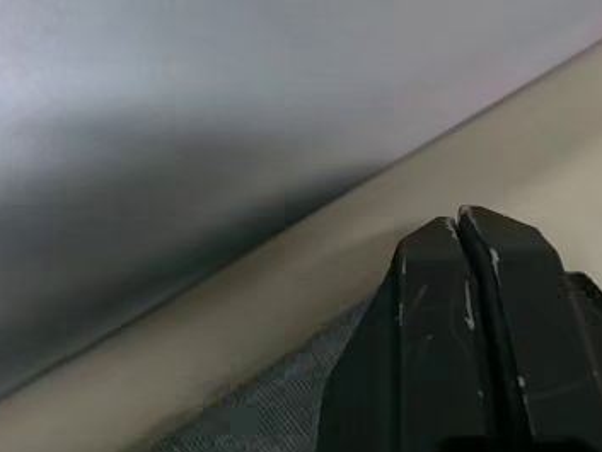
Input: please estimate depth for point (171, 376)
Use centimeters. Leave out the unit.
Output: 10
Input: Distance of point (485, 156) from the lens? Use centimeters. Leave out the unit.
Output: 11
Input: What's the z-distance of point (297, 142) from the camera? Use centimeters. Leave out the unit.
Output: 10
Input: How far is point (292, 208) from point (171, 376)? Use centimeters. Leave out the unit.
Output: 3
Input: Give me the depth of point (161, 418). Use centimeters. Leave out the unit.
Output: 10
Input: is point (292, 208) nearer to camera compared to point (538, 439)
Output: no
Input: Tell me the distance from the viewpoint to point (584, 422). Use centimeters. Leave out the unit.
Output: 6
